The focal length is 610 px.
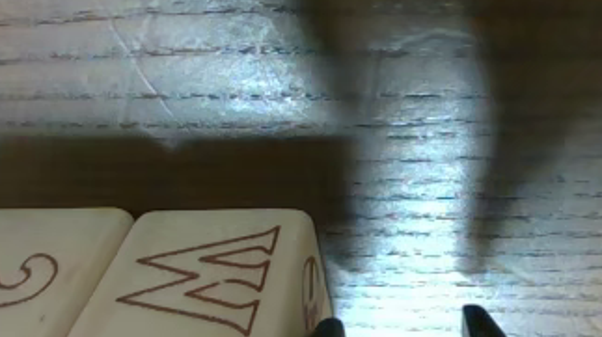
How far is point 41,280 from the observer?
0.304 feet

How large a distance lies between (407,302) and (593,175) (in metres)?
0.040

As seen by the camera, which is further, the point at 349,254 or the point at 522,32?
the point at 349,254

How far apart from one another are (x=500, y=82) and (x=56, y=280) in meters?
0.069

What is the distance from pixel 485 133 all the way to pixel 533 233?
0.82 inches

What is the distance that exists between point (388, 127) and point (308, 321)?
0.032 metres

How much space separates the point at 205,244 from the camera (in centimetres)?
9.4

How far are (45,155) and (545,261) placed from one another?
0.269 feet

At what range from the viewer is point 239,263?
90 mm

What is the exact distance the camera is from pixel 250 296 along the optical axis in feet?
0.276

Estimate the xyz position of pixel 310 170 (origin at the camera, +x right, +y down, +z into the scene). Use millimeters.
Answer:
(2, 0, 93)

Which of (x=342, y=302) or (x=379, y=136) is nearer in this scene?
(x=379, y=136)

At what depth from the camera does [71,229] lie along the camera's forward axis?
10.2 centimetres

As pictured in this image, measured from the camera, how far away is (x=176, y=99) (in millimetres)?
90

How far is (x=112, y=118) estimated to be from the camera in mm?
94

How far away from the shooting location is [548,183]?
3.41 inches

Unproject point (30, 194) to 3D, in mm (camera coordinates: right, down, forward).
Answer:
(-44, 4, 107)

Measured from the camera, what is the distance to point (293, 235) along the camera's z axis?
94 millimetres

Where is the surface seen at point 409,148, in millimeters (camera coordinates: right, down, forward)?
(16, -3, 87)

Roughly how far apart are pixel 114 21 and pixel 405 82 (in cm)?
4.0
